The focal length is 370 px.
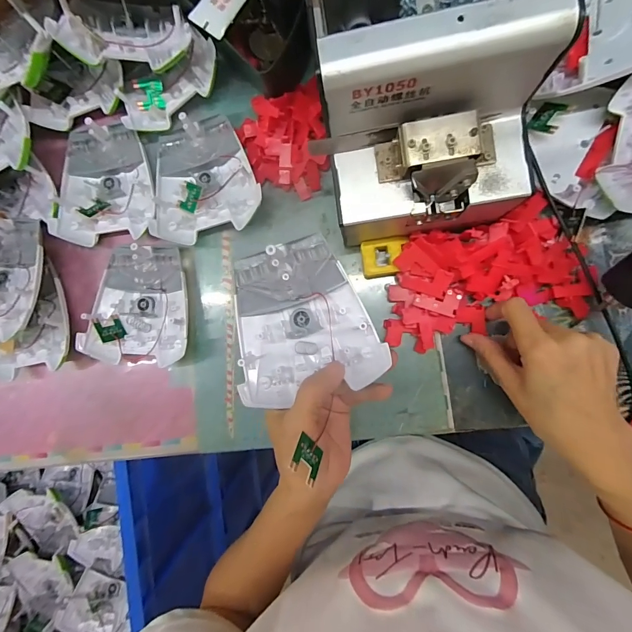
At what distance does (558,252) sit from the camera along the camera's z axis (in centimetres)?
29.5

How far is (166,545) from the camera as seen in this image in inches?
19.39

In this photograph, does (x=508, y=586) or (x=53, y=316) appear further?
(x=53, y=316)

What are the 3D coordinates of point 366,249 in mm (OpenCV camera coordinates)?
(42, -55, 303)

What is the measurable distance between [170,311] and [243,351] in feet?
0.382

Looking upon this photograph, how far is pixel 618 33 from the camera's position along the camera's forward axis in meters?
0.250

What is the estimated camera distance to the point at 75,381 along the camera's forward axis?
14.10 inches

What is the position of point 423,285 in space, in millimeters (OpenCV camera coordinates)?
(89, -25, 302)

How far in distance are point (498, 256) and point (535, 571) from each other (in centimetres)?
22.0

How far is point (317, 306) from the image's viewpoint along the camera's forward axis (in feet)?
0.840

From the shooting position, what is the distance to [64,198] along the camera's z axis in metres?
0.338

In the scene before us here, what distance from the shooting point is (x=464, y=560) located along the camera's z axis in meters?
0.245

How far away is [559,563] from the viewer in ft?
0.836

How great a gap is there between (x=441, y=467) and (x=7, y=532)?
55.2 centimetres

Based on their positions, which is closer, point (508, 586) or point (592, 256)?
point (508, 586)

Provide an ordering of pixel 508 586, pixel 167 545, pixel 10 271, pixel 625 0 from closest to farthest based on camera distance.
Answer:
pixel 508 586
pixel 625 0
pixel 10 271
pixel 167 545

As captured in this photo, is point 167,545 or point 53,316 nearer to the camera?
point 53,316

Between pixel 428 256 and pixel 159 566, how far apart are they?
1.668 ft

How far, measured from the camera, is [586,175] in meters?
0.285

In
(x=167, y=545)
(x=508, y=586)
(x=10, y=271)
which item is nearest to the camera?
(x=508, y=586)

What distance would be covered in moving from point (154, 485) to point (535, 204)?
513mm

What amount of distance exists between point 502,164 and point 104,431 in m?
0.402

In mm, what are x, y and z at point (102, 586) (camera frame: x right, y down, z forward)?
(-268, 340, 458)
